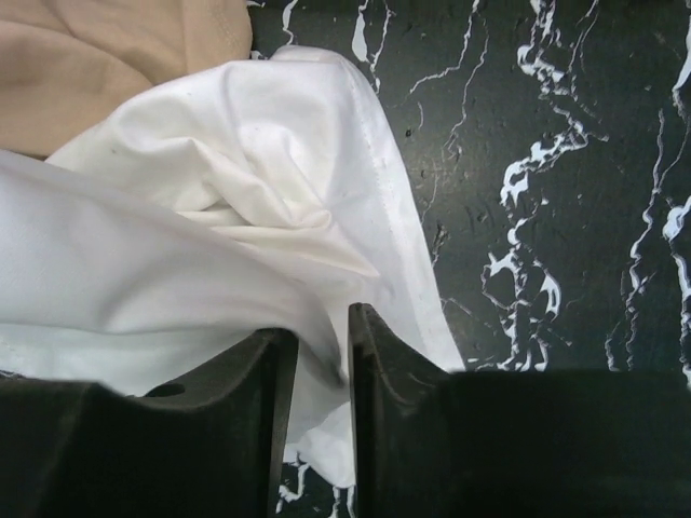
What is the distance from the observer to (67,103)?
197 mm

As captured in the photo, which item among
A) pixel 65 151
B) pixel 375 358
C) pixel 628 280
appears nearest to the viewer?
pixel 375 358

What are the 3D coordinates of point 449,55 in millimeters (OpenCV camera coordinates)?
(61, -123, 250)

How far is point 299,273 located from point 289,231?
22mm

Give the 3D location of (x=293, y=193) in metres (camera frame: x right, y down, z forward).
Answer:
(-0.029, -0.038, 0.231)

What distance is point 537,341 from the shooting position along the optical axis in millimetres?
273

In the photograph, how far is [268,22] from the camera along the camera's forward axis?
0.805 ft

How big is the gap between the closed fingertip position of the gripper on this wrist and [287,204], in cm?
9.3

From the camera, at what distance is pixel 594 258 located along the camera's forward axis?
0.267 metres

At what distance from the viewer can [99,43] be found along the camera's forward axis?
0.710 feet

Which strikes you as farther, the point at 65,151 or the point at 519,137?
the point at 519,137

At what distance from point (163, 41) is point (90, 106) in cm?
5.4

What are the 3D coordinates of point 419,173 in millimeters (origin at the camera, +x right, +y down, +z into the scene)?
(44, -55, 258)

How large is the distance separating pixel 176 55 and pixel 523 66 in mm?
198

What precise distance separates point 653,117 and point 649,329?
134 millimetres

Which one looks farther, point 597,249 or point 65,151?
point 597,249

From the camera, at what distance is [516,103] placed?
254 mm

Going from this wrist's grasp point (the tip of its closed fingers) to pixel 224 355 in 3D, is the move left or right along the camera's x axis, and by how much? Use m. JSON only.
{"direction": "left", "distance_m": 0.019}

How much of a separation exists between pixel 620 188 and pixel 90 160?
298 mm

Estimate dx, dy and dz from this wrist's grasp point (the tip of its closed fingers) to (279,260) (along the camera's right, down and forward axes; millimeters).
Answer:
(-26, -18, 69)

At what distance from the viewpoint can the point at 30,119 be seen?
196 millimetres

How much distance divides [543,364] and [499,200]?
111 mm

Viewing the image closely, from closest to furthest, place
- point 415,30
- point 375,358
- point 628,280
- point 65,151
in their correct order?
point 375,358, point 65,151, point 415,30, point 628,280

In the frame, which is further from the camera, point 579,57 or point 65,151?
point 579,57

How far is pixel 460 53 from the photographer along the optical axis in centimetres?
25.0

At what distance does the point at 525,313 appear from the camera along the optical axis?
0.270 metres

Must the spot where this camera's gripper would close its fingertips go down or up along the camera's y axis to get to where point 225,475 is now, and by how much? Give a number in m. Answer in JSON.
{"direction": "down", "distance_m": 0.019}
